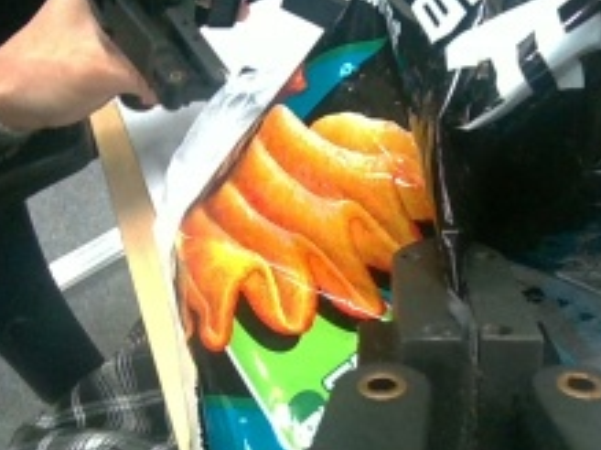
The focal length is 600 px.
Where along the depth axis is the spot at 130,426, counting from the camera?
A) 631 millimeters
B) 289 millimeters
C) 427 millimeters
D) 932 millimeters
C
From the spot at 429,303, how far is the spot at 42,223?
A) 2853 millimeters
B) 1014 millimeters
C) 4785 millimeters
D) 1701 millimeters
D
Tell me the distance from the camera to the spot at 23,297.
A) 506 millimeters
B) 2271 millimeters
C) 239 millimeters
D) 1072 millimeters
A
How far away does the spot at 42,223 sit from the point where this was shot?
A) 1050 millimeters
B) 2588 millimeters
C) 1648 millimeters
C
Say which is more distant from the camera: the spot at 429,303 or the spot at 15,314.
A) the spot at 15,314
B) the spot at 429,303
A
